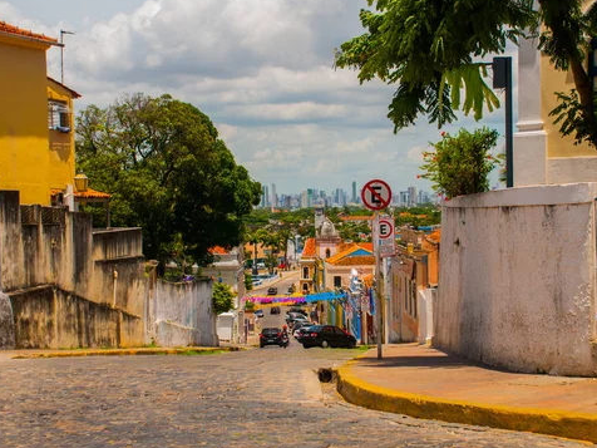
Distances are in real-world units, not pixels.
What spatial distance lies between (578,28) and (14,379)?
8.52 m

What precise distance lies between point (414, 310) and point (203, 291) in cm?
963

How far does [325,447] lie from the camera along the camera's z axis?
6.60 metres

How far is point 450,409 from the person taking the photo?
24.3 ft

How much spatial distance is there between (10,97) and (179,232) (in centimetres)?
2303

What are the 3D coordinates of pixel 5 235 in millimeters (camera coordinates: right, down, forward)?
(-5665, 218, 17037)

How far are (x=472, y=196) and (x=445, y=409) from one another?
14.2ft

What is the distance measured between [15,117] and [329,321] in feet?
180

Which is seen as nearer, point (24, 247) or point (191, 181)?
point (24, 247)

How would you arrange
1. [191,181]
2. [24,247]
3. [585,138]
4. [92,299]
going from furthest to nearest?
[191,181] > [92,299] > [24,247] > [585,138]

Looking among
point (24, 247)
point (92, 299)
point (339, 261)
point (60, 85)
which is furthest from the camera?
point (339, 261)

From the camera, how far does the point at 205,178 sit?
44.0 meters

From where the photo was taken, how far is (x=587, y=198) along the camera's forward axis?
860 cm

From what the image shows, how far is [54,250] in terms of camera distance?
766 inches

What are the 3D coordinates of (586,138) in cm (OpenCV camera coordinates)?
(387, -115, 1162)

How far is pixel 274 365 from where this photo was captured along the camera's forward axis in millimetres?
13980

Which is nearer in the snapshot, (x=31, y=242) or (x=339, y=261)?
(x=31, y=242)

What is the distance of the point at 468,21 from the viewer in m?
10.0

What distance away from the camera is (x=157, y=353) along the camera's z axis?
18734 mm

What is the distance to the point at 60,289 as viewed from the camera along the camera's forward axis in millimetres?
19403

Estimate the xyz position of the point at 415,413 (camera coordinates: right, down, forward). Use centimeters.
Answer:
(105, 170, 779)

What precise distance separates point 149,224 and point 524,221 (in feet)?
112
